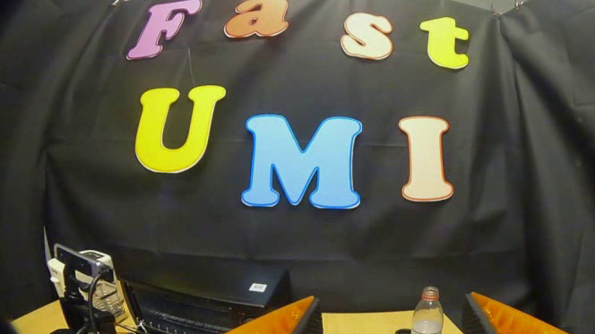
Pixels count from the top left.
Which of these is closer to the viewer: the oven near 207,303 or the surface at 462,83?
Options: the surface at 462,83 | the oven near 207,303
the oven near 207,303

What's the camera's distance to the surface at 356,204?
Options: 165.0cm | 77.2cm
77.2cm

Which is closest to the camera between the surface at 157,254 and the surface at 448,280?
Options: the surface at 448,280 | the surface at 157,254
the surface at 448,280

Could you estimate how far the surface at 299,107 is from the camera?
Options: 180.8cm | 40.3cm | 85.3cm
85.3cm

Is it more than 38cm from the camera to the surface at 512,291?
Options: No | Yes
Yes

